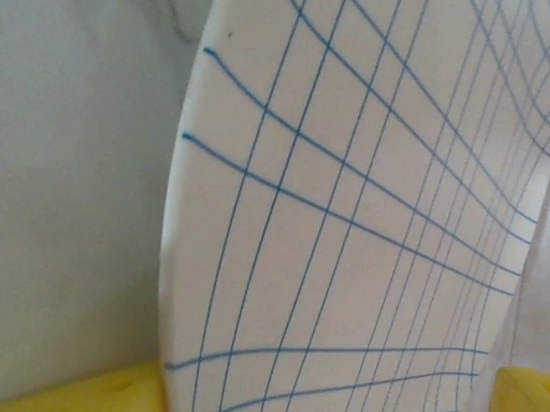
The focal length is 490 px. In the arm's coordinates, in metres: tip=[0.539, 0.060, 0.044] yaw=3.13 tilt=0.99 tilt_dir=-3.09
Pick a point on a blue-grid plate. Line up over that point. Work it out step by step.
Blue-grid plate: at (361, 191)
Going straight down, the gripper lands at: (272, 357)
Gap right in the picture ≈ 0.035 m
Gap up in the picture ≈ 0.027 m
Picture right, in the arm's axes = (cos(yaw), sin(yaw)) = (cos(3.13), sin(3.13)) = (-1.000, 0.012)
Picture up, in the arm's axes = (-sin(yaw), cos(yaw)) = (-0.012, -1.000)
Move = gap right * picture right + gap up * picture up = 0.035 * (-1.000, 0.012) + 0.027 * (-0.012, -1.000) = (-0.035, -0.027) m
Goal = tip + move = (0.539, 0.060) + (-0.035, -0.027) = (0.504, 0.033) m
Distance to move = sqrt((-0.035)^2 + (-0.027)^2) = 0.044 m
Already lined up (within 0.02 m)? 0.044 >= 0.02, so no
